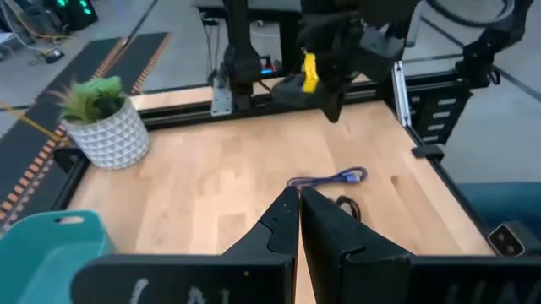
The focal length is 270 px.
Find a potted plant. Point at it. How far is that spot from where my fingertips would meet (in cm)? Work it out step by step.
Where the fingertips would meet: at (298, 202), depth ≈ 11.0 cm
Potted plant: at (102, 122), depth ≈ 51.4 cm
Forward = object depth - fingertip depth = 51.4 - 11.0 = 40.4 cm
Right of the fingertips ≈ -33.2 cm
Down from the fingertips ≈ -7.9 cm
Total distance = √(forward² + right² + down²) = √(40.4² + (-33.2)² + (-7.9)²) = 52.9 cm
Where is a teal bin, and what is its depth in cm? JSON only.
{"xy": [51, 243], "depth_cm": 44.5}
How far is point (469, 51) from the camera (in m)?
0.67
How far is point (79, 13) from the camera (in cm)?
386.6
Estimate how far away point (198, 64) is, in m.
2.82
